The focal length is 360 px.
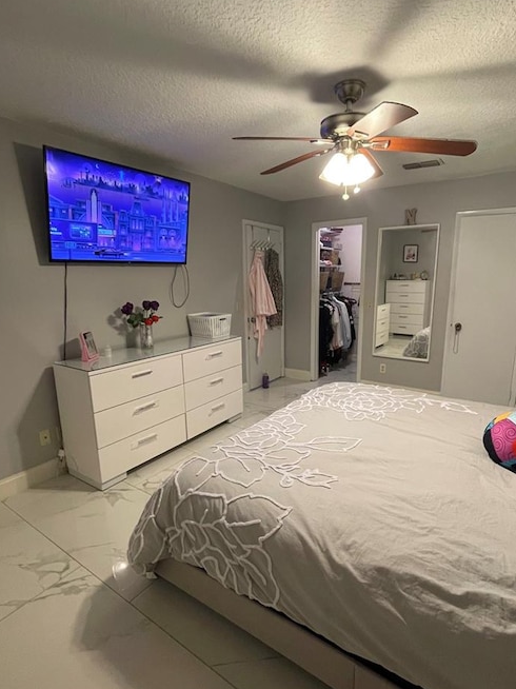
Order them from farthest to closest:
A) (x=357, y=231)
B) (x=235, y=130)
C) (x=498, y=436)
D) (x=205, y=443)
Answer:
1. (x=357, y=231)
2. (x=205, y=443)
3. (x=235, y=130)
4. (x=498, y=436)

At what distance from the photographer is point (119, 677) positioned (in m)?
1.34

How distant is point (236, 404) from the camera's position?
3.62 metres

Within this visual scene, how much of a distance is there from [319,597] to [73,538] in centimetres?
160

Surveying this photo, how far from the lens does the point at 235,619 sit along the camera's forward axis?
4.61ft

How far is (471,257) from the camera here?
144 inches

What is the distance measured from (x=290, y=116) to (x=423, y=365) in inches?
118

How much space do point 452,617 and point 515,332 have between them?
135 inches

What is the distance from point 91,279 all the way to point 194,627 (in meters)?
2.33

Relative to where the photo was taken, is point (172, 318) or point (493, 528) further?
point (172, 318)

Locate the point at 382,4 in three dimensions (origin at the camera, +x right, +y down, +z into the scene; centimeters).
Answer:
(46, -123, 135)

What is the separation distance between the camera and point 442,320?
12.8 ft

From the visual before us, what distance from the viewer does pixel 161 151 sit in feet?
9.56

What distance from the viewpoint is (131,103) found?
2.12 metres

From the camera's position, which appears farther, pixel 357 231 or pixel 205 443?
pixel 357 231

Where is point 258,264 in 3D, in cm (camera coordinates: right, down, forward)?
(2, -93, 433)

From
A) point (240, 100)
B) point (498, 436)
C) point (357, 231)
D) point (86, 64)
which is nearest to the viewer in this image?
point (498, 436)

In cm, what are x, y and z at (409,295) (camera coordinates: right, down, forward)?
(184, -59, 439)

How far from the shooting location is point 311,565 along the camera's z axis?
1.12 meters

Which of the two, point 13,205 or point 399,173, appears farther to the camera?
point 399,173

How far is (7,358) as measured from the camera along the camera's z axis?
242 cm

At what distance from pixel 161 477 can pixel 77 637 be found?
1.22 meters

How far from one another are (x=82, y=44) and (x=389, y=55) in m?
1.32
